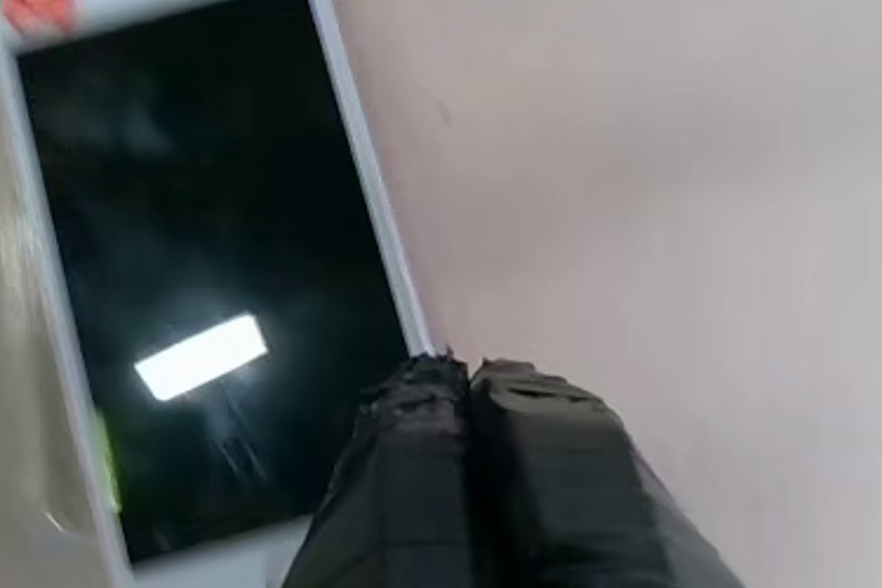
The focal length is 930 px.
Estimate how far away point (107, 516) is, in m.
0.15
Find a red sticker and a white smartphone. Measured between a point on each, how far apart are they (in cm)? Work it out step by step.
Red sticker: pixel (36, 8), depth ≈ 16.2 cm
White smartphone: pixel (229, 295), depth ≈ 15.7 cm
Offset in the image plane ≈ 6.1 cm
Depth offset = 16.2 - 15.7 = 0.5 cm
Total distance = √(offset in the image plane² + depth offset²) = √(6.1² + 0.5²) = 6.1 cm
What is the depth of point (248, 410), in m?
0.15
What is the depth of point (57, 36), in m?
0.16
